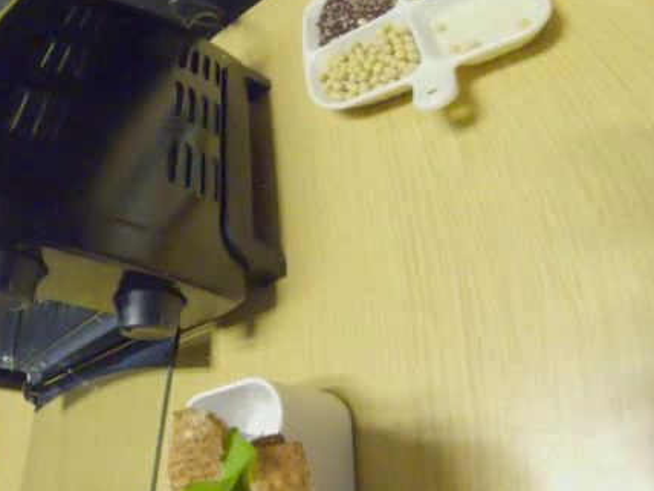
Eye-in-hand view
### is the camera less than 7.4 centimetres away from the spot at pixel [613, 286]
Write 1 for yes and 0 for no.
0

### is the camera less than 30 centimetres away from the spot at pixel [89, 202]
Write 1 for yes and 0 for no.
1

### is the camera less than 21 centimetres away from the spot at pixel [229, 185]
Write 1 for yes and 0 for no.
0

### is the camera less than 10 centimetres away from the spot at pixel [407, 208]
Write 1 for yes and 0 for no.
0

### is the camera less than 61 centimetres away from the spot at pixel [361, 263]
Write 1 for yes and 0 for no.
1

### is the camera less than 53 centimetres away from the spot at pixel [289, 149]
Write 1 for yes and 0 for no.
1

